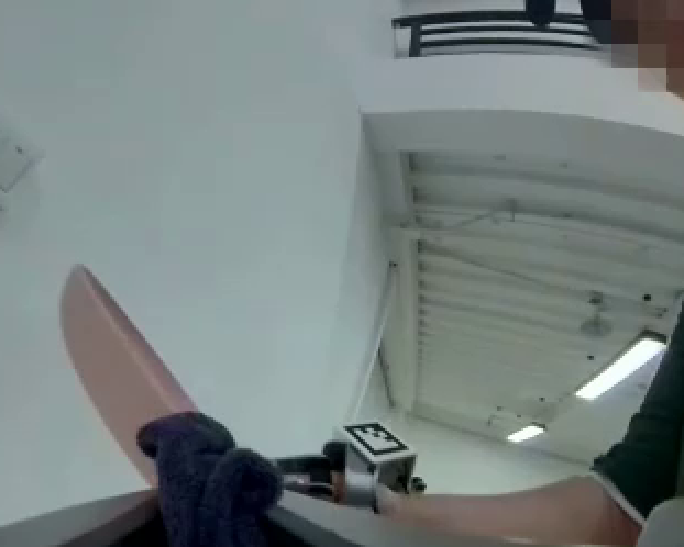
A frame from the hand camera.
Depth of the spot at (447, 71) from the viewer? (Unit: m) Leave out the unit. 1.461
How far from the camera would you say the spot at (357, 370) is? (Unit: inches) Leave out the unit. 71.8
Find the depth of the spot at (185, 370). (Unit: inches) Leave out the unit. 21.7
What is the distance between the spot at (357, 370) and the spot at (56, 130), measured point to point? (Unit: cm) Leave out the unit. 174.1
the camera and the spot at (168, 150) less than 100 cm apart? yes
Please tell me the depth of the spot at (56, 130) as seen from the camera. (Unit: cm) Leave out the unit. 29.7
